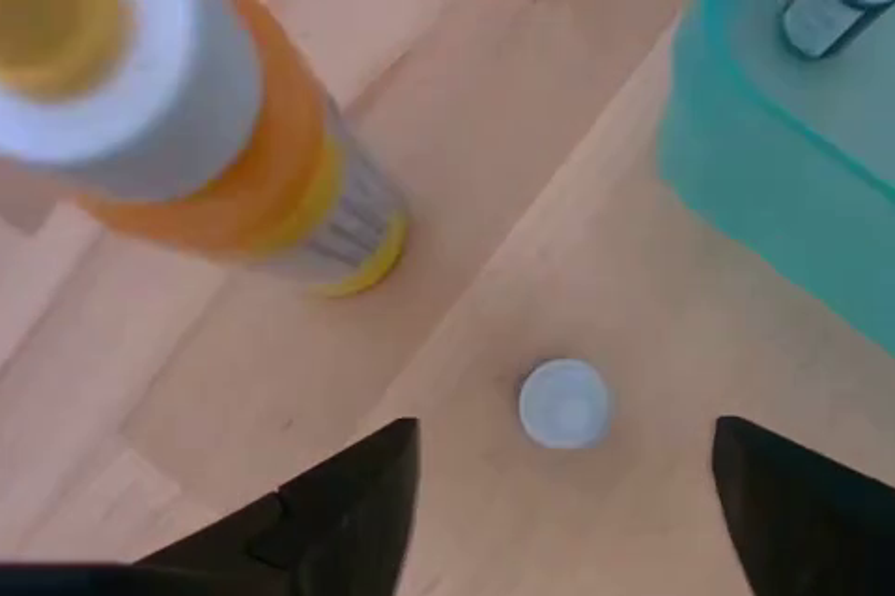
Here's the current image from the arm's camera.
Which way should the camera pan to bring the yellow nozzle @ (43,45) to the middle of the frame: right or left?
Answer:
left
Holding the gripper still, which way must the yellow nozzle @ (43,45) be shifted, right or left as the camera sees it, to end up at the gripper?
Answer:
right
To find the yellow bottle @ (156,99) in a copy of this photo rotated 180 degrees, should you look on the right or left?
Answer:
right
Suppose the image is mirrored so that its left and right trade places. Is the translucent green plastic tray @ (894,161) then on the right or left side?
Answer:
left
